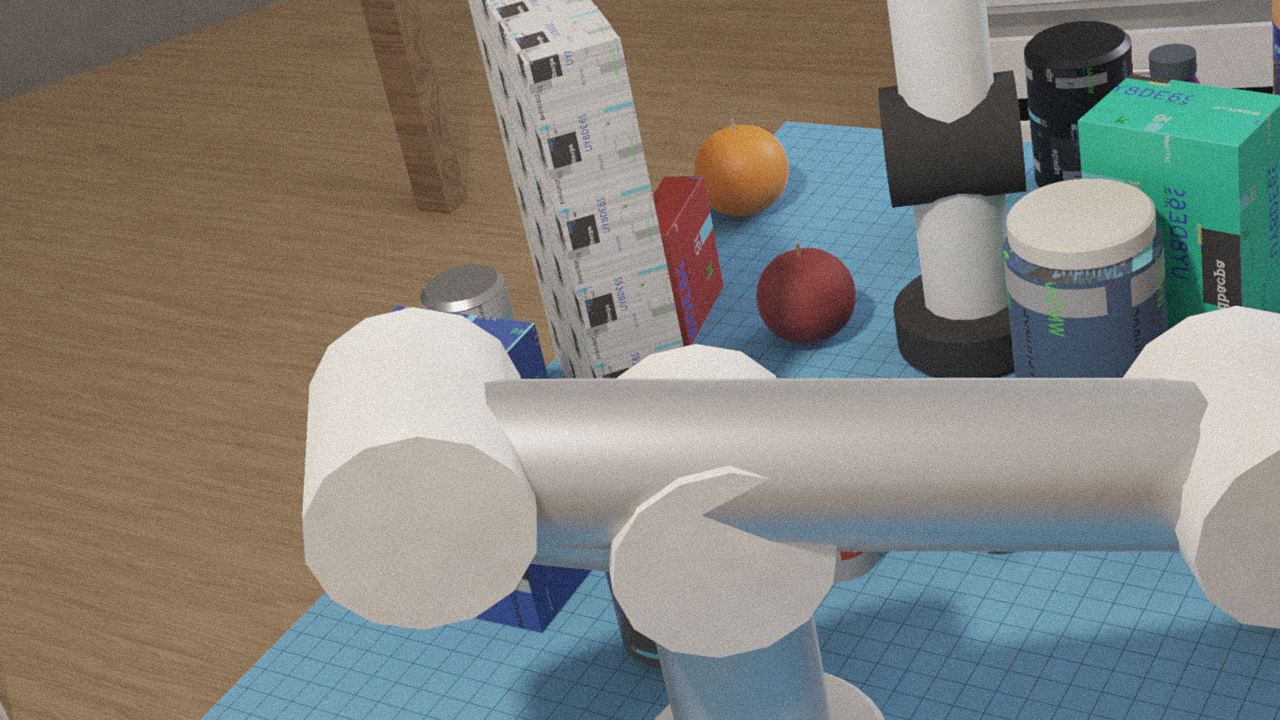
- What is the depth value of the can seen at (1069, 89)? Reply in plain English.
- Its depth is about 1353mm.
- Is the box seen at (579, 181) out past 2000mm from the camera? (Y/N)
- N
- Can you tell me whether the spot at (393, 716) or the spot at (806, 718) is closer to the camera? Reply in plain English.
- It's the spot at (806, 718).
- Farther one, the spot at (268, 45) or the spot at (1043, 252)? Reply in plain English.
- I think the spot at (268, 45).
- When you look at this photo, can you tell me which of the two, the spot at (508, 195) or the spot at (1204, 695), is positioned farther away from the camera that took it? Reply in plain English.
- The spot at (508, 195) sits farther back.
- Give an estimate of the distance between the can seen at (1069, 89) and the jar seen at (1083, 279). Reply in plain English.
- roughly 320mm
